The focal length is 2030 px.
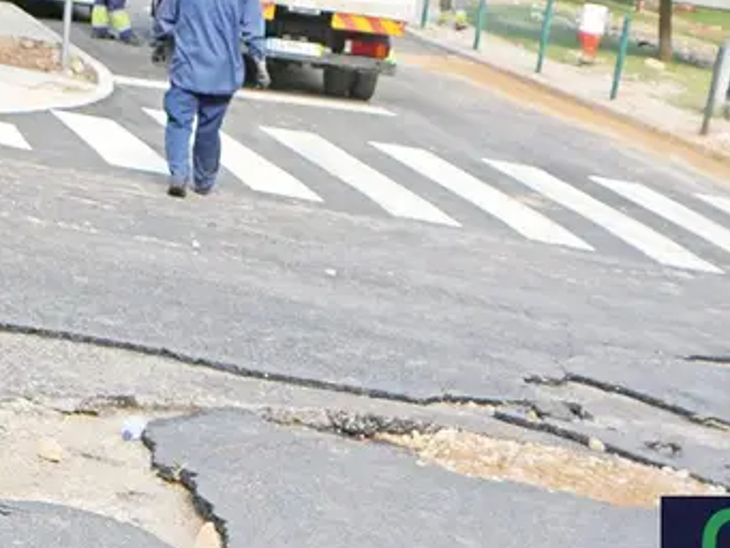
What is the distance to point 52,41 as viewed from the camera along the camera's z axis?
1962 cm

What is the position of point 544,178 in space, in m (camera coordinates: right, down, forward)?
(1.46, -0.78, 16.66)

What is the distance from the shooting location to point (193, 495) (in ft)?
22.3

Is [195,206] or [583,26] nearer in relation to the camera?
[195,206]

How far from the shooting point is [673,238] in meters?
14.7

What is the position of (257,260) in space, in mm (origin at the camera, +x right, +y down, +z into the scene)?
(-583, -76, 11060)

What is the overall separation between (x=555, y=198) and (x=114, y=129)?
11.2ft

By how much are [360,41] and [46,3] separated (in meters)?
5.82

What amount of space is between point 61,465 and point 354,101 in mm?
13264

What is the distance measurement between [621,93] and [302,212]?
449 inches

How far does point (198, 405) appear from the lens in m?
7.90

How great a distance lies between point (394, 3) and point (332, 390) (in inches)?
463

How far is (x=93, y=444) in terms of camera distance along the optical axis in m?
7.20

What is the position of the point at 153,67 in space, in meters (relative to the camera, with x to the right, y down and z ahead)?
(-2.05, -2.00, 19.56)

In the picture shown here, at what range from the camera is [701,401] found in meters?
9.62

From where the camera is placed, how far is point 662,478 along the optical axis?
26.7 feet

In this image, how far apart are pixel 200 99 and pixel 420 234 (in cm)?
166

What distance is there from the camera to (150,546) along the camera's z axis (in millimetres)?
6194

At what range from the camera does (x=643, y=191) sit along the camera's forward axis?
16.9 meters
